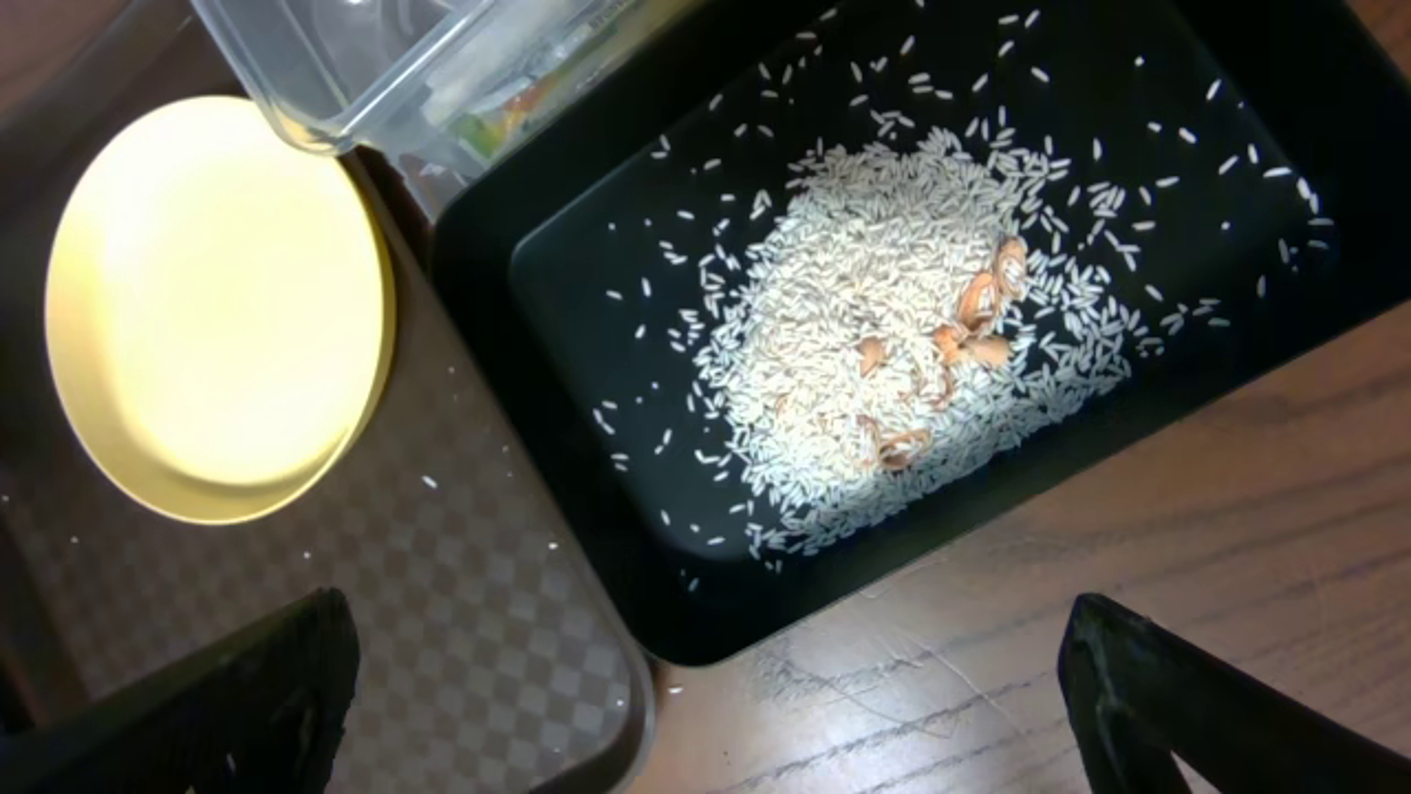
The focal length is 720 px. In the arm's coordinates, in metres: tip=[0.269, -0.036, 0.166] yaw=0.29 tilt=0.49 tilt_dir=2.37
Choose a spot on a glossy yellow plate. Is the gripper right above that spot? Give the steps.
Glossy yellow plate: at (217, 298)
Where the gripper would land: (821, 487)
Gap right in the picture ≈ -0.275 m
Gap up in the picture ≈ 0.077 m
Picture right, in the arm's axes = (cos(yaw), sin(yaw)) = (cos(0.29), sin(0.29)) = (0.958, 0.286)
Picture up, in the arm's axes = (-sin(yaw), cos(yaw)) = (-0.286, 0.958)
Move = gap right × picture right + gap up × picture up = -0.275 × (0.958, 0.286) + 0.077 × (-0.286, 0.958) = (-0.285, -0.005) m
Goal = tip + move = (0.269, -0.036) + (-0.285, -0.005) = (-0.016, -0.041) m
Length of the move = √((-0.285)² + (-0.005)²) = 0.285 m
Lined up (within 0.02 m)? 0.285 ≥ 0.02, so no
